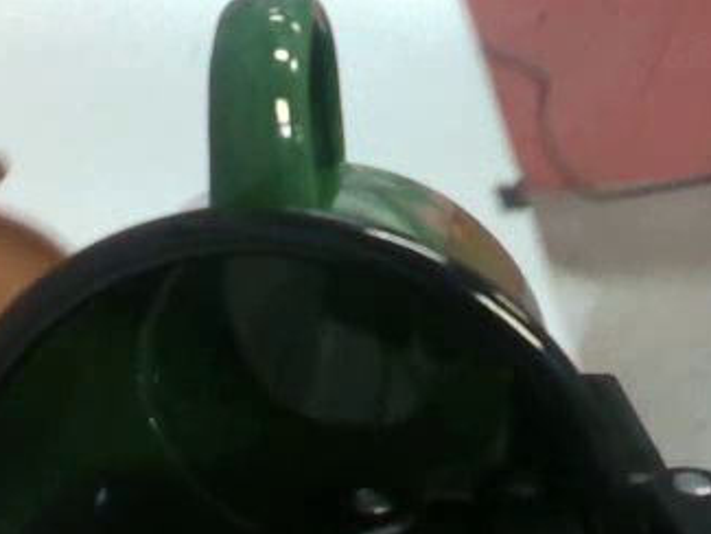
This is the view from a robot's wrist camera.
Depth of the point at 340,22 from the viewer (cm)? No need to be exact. around 67 cm
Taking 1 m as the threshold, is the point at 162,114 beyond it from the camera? no
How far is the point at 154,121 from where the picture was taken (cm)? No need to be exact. around 62 cm
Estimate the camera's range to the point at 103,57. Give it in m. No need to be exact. around 0.64 m
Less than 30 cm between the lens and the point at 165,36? no
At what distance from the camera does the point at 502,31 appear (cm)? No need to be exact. around 117 cm
